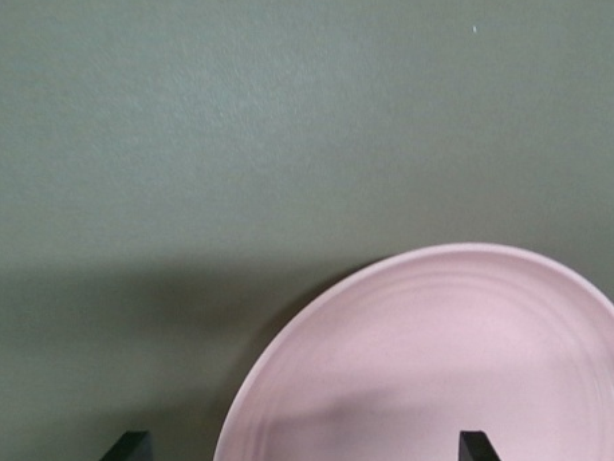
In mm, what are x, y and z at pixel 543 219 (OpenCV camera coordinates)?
(107, -5, 229)

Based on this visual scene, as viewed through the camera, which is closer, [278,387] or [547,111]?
[278,387]

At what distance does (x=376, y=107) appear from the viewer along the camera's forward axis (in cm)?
21.3

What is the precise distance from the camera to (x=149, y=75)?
0.198 m

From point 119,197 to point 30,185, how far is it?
31 mm

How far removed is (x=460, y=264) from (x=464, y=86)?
76mm

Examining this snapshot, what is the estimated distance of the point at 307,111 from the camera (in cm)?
20.8

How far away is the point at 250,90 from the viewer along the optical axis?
0.204 m

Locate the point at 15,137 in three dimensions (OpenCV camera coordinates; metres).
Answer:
(-0.104, -0.033, 0.192)

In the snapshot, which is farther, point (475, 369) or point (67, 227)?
point (475, 369)

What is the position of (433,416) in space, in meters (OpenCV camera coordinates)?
(0.056, 0.082, 0.224)

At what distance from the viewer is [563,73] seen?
22.6cm

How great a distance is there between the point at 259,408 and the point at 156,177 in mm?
98

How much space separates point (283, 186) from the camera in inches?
8.22

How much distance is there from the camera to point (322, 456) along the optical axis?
0.218m

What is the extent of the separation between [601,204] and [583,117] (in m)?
0.041

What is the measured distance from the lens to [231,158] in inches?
8.06

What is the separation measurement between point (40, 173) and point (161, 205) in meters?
0.043

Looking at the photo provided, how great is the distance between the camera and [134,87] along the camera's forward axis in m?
0.198

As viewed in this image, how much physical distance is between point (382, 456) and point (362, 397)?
29 millimetres

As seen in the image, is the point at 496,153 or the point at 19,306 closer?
the point at 19,306
